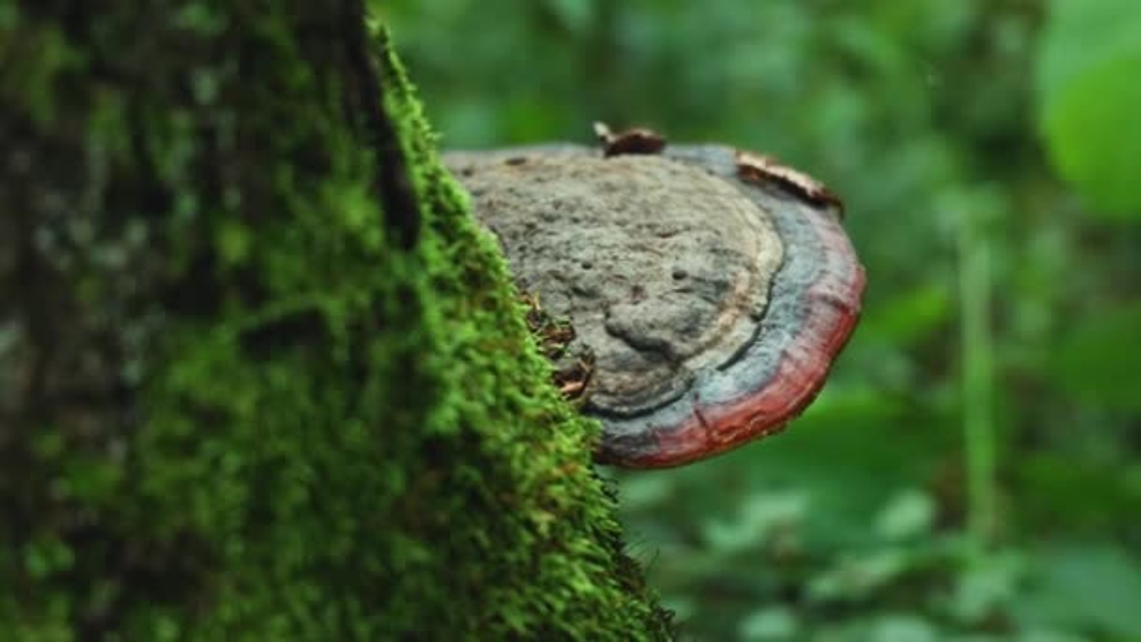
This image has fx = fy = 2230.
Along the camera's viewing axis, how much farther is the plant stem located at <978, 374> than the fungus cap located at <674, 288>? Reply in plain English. The difference in camera distance, the plant stem located at <978, 374> minus the fungus cap located at <674, 288>, is 88.5 centimeters.
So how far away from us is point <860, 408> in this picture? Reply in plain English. Looking through the camera, point <860, 408> is about 149.9 centimeters away.
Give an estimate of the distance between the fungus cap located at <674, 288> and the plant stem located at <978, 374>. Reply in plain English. The actual distance between the fungus cap located at <674, 288> and the plant stem located at <978, 374> is close to 92.6 centimeters.
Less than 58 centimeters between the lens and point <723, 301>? No
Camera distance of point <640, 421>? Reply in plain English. The z-distance from the camera to point <640, 421> is 73.6 centimeters.
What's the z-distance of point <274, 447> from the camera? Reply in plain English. From the viewpoint of this photo, point <274, 447> is 59.8 centimeters away.
